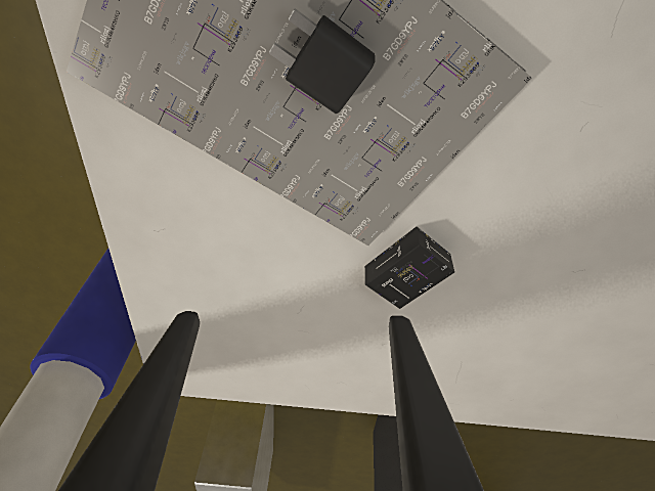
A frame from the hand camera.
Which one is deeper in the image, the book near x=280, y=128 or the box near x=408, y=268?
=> The box.
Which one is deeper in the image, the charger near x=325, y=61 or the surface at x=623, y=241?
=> The surface at x=623, y=241.
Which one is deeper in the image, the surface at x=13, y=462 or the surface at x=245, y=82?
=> The surface at x=13, y=462.
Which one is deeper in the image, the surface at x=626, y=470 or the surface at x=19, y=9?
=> The surface at x=626, y=470.
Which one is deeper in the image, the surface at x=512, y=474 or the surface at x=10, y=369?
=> The surface at x=512, y=474.
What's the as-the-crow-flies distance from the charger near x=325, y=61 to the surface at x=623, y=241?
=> 0.288 metres.
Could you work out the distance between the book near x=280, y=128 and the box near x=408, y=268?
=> 0.152 metres.
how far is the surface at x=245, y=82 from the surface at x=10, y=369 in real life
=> 2.295 metres.
